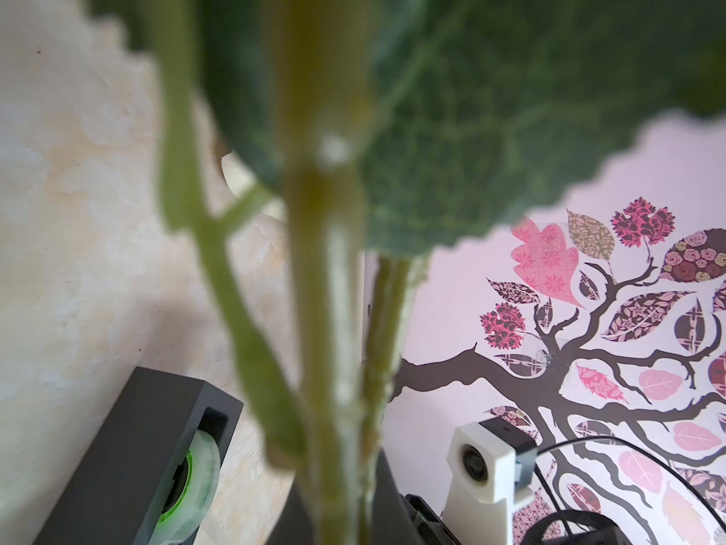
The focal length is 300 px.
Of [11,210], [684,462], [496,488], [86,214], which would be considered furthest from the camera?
[684,462]

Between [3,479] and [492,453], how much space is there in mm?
249

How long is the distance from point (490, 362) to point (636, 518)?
1.015ft

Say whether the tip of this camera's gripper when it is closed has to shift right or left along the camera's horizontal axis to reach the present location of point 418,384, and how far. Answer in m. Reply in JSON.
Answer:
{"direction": "right", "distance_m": 0.126}

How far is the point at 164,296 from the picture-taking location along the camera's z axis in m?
0.197

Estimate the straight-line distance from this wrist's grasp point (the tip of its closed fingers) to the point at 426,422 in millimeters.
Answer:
648

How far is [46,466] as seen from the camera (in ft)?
0.455

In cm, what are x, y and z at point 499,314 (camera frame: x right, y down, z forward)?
(27.1, 7.8, 64.5)

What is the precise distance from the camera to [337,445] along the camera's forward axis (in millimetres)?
72

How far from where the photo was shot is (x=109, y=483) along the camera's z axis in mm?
145

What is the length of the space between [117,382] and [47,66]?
0.158 metres

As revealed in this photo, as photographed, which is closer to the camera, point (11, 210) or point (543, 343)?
point (11, 210)

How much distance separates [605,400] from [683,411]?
0.336ft

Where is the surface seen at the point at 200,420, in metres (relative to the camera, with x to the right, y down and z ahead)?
(-0.091, 0.076, 0.163)

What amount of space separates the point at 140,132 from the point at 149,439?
168mm

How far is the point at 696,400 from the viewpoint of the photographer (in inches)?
21.73

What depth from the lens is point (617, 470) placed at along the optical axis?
57.8cm

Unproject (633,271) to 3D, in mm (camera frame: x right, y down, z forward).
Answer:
(477, -2, 586)

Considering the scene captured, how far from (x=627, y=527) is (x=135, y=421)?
776 millimetres

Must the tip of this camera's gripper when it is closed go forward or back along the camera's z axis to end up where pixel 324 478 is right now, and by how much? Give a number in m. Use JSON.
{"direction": "back", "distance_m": 0.024}

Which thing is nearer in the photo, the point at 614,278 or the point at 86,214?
the point at 86,214

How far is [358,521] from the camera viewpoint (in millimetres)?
66

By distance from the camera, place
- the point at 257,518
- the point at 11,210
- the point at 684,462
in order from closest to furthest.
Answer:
1. the point at 11,210
2. the point at 257,518
3. the point at 684,462

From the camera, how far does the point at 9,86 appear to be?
0.388 feet

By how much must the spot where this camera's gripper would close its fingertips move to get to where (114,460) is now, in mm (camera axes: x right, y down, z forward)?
(-122, 45, 55)

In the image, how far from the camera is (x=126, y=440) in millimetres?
157

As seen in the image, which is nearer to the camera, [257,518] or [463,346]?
[257,518]
